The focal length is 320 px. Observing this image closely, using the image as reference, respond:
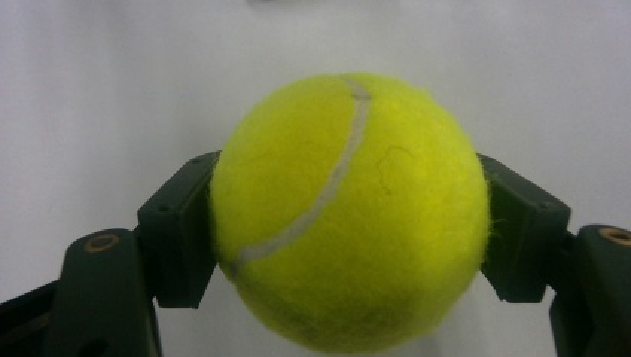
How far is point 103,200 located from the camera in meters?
0.125

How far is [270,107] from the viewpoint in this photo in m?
0.078

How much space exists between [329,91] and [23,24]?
0.149 meters

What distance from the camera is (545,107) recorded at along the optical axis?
121 millimetres

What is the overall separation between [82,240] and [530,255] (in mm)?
101

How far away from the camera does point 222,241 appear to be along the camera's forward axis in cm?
7.7

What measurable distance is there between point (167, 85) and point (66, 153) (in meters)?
0.049

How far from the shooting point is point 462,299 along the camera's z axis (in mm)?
114

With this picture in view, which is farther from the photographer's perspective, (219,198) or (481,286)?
(481,286)

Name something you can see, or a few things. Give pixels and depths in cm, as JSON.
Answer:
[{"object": "tennis ball", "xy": [350, 213], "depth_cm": 6.4}]

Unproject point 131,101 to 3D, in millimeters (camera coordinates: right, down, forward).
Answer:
(-74, -31, 129)

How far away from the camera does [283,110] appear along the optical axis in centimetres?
7.5

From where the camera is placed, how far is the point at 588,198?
0.381ft

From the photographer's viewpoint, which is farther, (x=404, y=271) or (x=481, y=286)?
(x=481, y=286)

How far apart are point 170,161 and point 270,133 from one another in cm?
7.0

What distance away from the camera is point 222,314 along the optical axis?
117 mm

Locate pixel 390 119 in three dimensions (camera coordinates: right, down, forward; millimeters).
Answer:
(16, -13, 70)
